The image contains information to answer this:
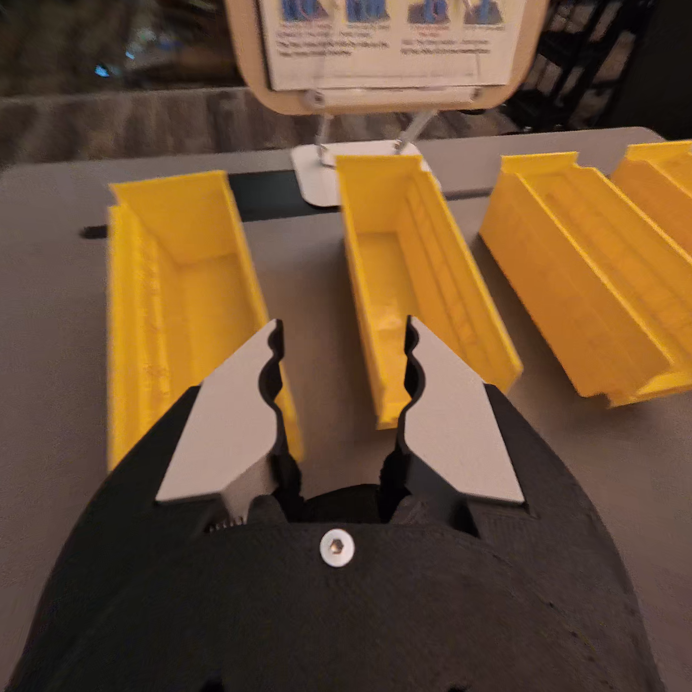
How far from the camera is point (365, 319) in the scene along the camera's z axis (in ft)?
0.805

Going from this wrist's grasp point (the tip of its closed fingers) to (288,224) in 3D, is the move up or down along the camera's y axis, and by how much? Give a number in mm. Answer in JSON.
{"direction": "up", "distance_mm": 161}

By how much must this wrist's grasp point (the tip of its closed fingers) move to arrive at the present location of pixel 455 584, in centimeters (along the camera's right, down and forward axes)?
(1.8, 5.2, -10.7)

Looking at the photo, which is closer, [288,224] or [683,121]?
[288,224]

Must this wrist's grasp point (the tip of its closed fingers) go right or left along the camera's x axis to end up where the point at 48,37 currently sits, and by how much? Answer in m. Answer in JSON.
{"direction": "left", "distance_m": 2.495}

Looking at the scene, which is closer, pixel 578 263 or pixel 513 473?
pixel 513 473

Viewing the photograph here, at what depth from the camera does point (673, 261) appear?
28.3 centimetres

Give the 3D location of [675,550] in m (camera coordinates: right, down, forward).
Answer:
(0.282, 0.175, 0.249)

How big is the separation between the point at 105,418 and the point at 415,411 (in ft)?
1.043

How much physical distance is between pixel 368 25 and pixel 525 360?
0.391 metres

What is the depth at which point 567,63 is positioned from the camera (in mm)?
1506

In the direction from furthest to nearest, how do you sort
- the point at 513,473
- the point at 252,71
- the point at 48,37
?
the point at 48,37, the point at 252,71, the point at 513,473

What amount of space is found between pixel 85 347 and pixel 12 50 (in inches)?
152.07

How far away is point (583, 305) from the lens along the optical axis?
11.03 inches

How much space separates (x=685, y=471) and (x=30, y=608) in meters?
0.564

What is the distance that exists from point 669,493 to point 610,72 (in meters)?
3.894

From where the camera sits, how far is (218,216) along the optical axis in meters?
0.336

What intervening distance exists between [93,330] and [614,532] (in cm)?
54.5

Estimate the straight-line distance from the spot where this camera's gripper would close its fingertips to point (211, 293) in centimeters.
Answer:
26.0

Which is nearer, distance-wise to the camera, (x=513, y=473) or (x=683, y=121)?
(x=513, y=473)

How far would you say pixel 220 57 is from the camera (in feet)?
6.819

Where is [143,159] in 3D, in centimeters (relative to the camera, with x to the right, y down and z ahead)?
(-32.8, -30.2, 47.1)

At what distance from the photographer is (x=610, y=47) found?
5.467 feet

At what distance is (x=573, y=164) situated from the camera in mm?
370

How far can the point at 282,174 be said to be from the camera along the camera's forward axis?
0.476 m

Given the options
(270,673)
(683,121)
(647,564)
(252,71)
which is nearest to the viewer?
(270,673)

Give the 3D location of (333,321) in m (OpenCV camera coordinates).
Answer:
(-0.014, -0.029, 0.343)
